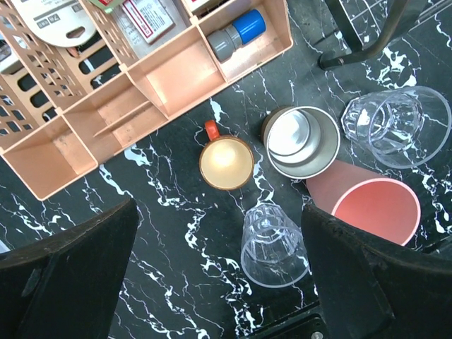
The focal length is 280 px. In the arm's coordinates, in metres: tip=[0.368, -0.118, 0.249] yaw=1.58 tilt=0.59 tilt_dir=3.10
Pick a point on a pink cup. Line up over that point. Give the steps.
Pink cup: at (377, 204)
Going straight down, the gripper lands at: (216, 145)
Gap right in the picture ≈ 0.185 m
Gap up in the picture ≈ -0.065 m
Picture right, in the arm's axes = (cos(yaw), sin(yaw)) = (cos(1.58), sin(1.58)) = (-0.009, 1.000)
Picture up, in the arm's axes = (-sin(yaw), cos(yaw)) = (-1.000, -0.009)
Move = gap right × picture right + gap up × picture up = 0.185 × (-0.009, 1.000) + (-0.065) × (-1.000, -0.009) = (0.063, 0.186) m
New position = tip + move = (0.368, -0.118) + (0.063, 0.186) = (0.431, 0.068) m
Distance to move = √(0.063² + 0.186²) = 0.196 m
Lined up already (within 0.02 m)? 0.196 ≥ 0.02, so no
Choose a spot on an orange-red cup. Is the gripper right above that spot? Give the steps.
Orange-red cup: at (227, 160)
Going straight down, the gripper lands at: (216, 145)
Gap right in the picture ≈ 0.013 m
Gap up in the picture ≈ -0.019 m
Picture right, in the arm's axes = (cos(yaw), sin(yaw)) = (cos(1.58), sin(1.58)) = (-0.009, 1.000)
Picture up, in the arm's axes = (-sin(yaw), cos(yaw)) = (-1.000, -0.009)
Move = gap right × picture right + gap up × picture up = 0.013 × (-0.009, 1.000) + (-0.019) × (-1.000, -0.009) = (0.019, 0.013) m
New position = tip + move = (0.368, -0.118) + (0.019, 0.013) = (0.387, -0.105) m
Distance to move = √(0.019² + 0.013²) = 0.023 m
Lined up (within 0.02 m)? 0.023 ≥ 0.02, so no
